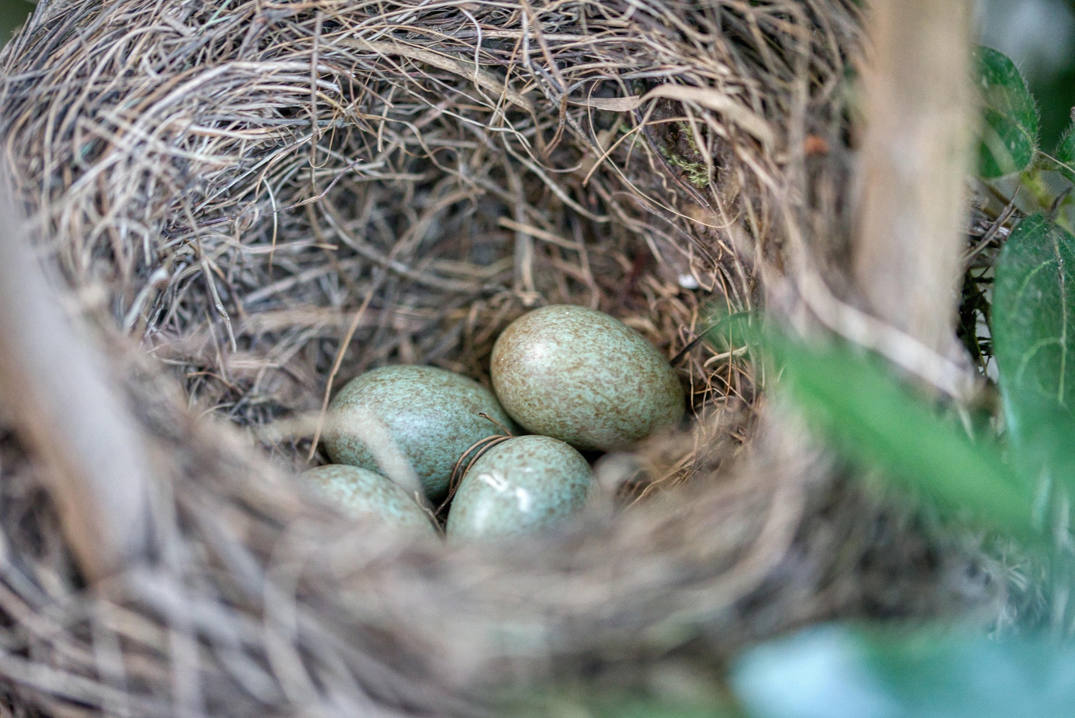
The span of the speckled egg @ (x=411, y=422) from edge to edge is 2.1 centimeters.
The real-world length of the clutch of eggs comes to approximately 5.8 centimeters.
The clutch of eggs sits 15.2 centimeters from the camera.
